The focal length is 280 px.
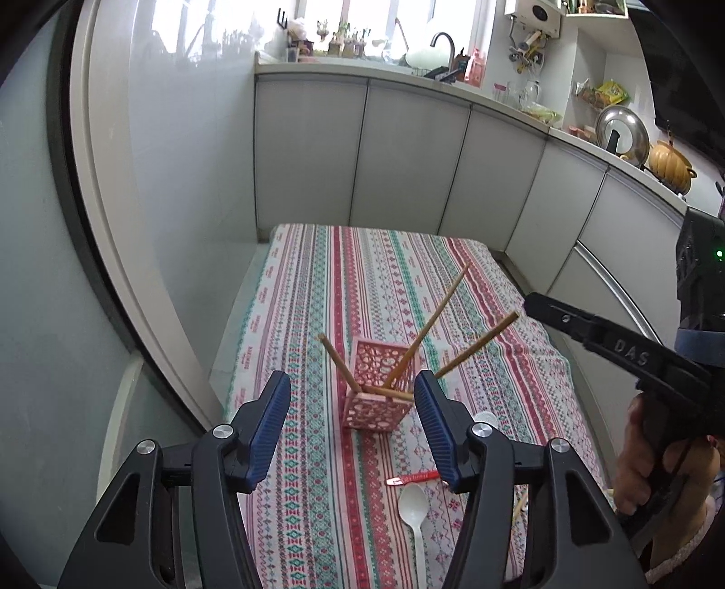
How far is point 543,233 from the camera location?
984 millimetres

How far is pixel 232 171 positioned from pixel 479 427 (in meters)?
0.90

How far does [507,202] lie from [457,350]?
3.313 ft

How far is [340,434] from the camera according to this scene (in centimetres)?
32.9

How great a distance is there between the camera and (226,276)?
2.690 ft

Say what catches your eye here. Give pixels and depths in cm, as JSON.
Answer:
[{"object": "pink holder", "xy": [378, 394], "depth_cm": 27.0}, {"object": "red utensil", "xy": [415, 477], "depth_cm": 29.3}, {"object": "white spoon", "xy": [413, 503], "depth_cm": 26.8}, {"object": "worktop", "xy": [313, 295], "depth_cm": 51.8}]

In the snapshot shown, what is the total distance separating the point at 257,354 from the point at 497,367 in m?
0.40

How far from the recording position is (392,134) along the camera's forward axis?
0.89 meters

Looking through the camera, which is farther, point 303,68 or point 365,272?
point 303,68

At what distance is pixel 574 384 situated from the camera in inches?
30.43

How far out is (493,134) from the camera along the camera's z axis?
87.3 cm

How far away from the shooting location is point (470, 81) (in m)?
1.12

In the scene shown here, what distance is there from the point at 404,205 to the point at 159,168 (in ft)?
3.12

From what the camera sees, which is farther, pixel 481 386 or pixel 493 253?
pixel 493 253

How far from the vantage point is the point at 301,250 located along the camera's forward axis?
24.24 inches

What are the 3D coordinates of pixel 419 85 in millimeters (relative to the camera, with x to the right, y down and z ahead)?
(235, -787, 742)

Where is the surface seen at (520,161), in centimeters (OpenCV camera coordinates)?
(73.6, -63.7, 94.5)

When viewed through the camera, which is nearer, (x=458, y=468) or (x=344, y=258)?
(x=458, y=468)
